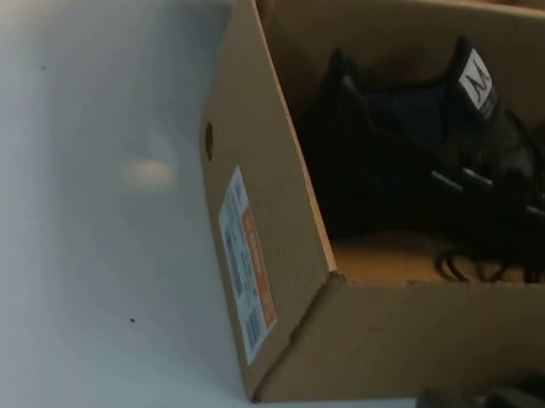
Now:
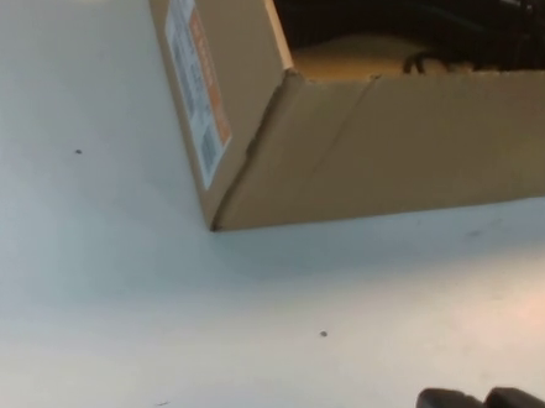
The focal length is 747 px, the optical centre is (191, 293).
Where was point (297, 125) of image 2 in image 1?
[338, 317]
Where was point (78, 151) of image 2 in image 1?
[131, 319]
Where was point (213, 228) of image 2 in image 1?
[253, 399]
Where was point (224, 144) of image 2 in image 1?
[268, 325]
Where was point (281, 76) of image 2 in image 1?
[325, 276]
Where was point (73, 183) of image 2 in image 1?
[126, 350]
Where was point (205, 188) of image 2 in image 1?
[248, 363]
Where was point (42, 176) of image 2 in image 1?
[98, 342]
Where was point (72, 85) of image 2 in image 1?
[131, 261]
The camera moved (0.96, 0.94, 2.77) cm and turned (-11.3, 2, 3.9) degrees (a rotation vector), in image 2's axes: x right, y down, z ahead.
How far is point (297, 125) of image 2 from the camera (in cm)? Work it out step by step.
Match in image 1: (338, 317)
Lens distortion: small
Without the rotation = (338, 317) rotated by (11.3, -2, -3.9) degrees = (309, 160)
Disparity in y = 160 − 125 = 35 px
Pixels from centre = 160 − 293 = -133 px
Depth = (focal length × move down − pixels from centre × move ahead) ÷ disparity = (747 × 0.94 − (-133) × 2.77) ÷ 35 = (702.18 − (-368.41)) ÷ 35 = 1070.59 ÷ 35 = 30.6 cm
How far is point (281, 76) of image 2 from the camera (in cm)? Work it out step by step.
Match in image 1: (325, 276)
Lens distortion: small
Without the rotation = (325, 276) rotated by (11.3, -2, -3.9) degrees = (295, 118)
Disparity in y = 118 − 76 = 42 px
Pixels from centre = 118 − 293 = -175 px
Depth = (focal length × move down − pixels from centre × move ahead) ÷ disparity = (747 × 0.94 − (-175) × 2.77) ÷ 42 = (702.18 − (-484.75)) ÷ 42 = 1186.93 ÷ 42 = 28.3 cm
